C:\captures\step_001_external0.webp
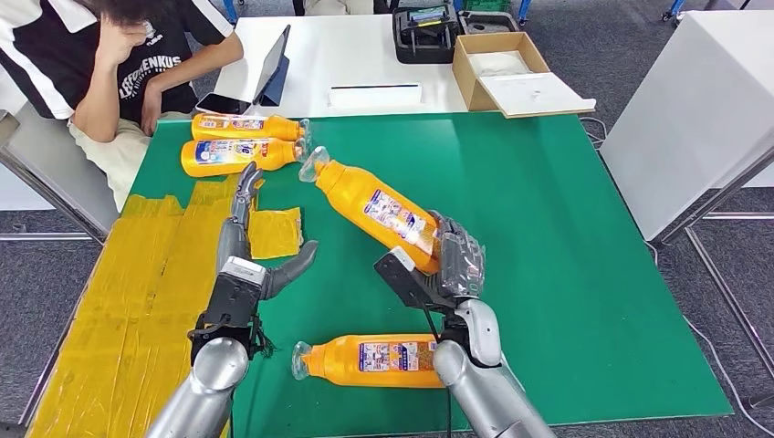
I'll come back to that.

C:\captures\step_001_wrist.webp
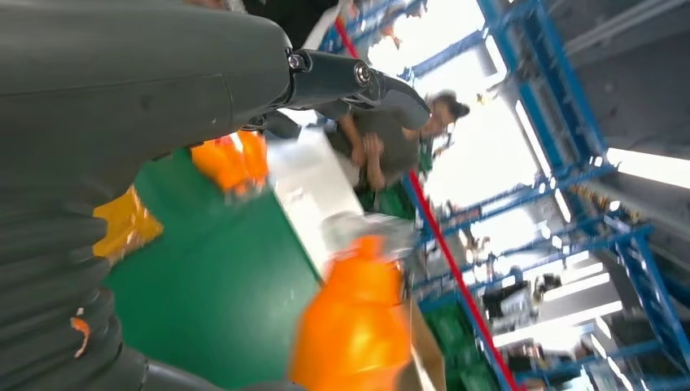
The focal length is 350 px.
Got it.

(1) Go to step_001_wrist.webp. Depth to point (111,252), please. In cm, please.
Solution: The camera is separated from point (111,252) by 36.0 centimetres.
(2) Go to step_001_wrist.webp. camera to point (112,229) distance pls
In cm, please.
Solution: The distance from the camera to point (112,229) is 37.1 centimetres.
